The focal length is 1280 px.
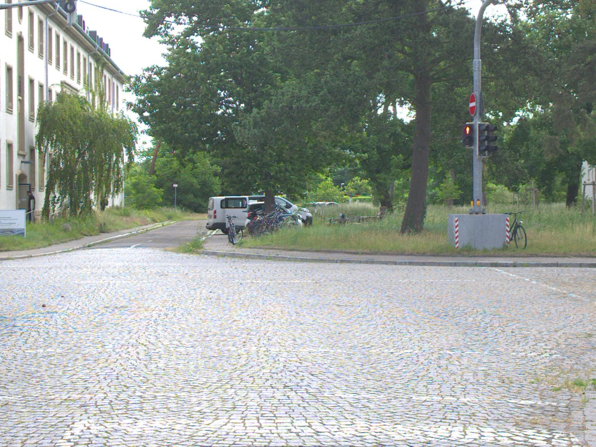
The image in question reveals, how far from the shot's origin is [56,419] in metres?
8.72

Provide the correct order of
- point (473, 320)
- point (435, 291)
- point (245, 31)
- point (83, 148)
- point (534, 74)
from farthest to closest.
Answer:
point (83, 148), point (245, 31), point (534, 74), point (435, 291), point (473, 320)

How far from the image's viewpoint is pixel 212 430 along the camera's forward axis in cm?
838

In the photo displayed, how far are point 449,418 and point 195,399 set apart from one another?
1.87 m

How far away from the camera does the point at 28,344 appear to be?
13269 mm

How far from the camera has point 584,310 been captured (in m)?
17.8

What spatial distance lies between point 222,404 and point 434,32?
104 ft

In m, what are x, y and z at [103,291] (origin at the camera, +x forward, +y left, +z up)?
(20.40, 3.12, -1.09)

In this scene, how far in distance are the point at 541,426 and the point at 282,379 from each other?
8.45 feet

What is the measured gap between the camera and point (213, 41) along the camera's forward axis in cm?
5239

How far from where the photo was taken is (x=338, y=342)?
13416mm

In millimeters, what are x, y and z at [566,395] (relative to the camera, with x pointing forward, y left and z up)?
(10361, -2176, -1385)

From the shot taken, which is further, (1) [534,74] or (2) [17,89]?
(2) [17,89]

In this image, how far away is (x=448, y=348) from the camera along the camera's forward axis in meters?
13.1

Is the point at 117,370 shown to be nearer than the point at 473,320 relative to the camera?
Yes

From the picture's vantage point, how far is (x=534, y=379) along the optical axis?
36.6 ft

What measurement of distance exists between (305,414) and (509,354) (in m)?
4.38

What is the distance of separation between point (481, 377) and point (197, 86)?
142ft

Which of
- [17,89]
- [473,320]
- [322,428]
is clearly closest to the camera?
[322,428]

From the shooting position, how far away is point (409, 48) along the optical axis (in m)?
37.8

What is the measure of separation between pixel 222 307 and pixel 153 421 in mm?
8922

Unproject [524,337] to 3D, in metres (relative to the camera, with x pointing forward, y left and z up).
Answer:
(14.20, -2.51, -1.26)

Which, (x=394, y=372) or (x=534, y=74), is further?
(x=534, y=74)
